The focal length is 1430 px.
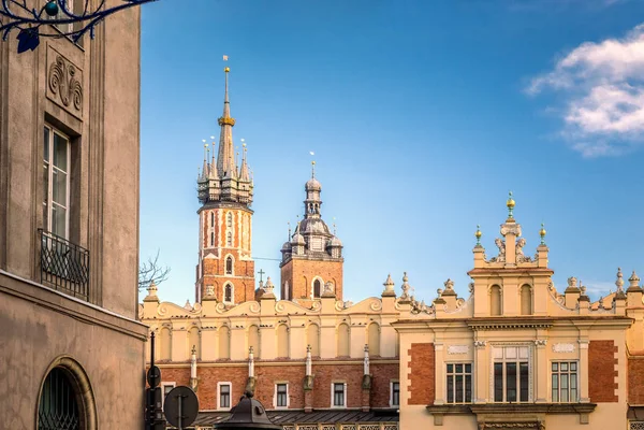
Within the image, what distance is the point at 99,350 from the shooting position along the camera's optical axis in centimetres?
1961

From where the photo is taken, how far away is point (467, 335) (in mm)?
64312

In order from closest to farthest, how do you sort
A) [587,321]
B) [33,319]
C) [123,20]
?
[33,319] < [123,20] < [587,321]

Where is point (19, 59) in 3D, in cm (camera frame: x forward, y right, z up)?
(1783, -376, 193)

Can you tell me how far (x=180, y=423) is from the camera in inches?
695

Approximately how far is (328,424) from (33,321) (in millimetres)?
49829

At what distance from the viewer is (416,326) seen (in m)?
64.5

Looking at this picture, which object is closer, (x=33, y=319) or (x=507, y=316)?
(x=33, y=319)

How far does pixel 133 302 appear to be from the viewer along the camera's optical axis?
2123 cm

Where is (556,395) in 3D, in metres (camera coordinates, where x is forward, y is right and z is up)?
(62.91, 10.30, -7.90)

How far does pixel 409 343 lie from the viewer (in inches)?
2547

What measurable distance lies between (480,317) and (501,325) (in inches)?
39.7

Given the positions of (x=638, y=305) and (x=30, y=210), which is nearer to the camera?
(x=30, y=210)

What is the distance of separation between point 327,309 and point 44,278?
5392 cm

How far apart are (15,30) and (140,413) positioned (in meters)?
6.22

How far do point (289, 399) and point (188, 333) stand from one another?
6.24 metres

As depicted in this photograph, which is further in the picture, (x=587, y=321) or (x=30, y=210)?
(x=587, y=321)

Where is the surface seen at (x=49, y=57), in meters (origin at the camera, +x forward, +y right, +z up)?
(18.81, -3.57, 2.07)

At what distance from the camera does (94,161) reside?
20.1 meters

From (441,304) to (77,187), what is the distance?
46551 millimetres

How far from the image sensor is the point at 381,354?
70.6 metres

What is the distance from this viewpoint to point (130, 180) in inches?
842

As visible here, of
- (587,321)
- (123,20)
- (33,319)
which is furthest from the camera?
(587,321)
